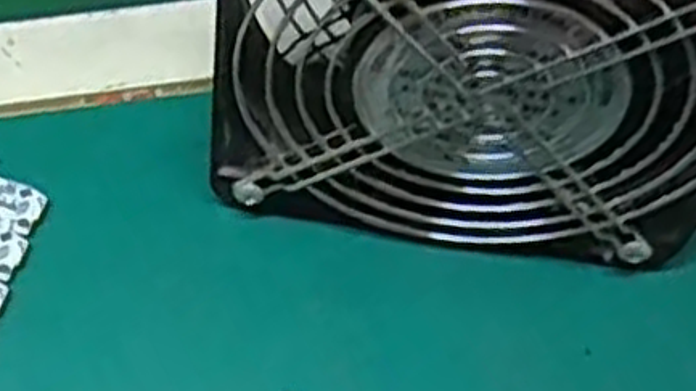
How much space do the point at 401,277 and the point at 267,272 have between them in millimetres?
43

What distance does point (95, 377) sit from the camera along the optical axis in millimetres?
315

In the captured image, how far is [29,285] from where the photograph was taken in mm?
326

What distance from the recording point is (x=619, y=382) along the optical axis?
347 millimetres

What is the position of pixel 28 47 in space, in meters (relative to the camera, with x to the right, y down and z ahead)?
(-0.117, -0.054, 0.384)

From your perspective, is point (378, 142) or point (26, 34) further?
point (26, 34)

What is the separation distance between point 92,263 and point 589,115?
0.506ft

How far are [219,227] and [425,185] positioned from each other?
0.069m

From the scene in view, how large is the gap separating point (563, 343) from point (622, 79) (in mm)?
95

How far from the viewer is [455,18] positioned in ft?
0.925

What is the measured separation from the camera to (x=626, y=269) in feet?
1.184

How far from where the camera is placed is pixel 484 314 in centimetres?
35.0

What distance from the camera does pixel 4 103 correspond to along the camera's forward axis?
36.9 cm

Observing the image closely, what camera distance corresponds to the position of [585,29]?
10.94 inches

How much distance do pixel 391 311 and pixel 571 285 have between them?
59 millimetres

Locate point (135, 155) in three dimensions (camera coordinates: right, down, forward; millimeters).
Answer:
(-72, -14, 362)

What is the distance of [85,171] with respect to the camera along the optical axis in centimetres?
35.4

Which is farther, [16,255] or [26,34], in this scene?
[26,34]

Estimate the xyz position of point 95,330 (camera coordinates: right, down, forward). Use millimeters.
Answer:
(-78, 42, 323)

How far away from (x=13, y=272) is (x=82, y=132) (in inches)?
2.45
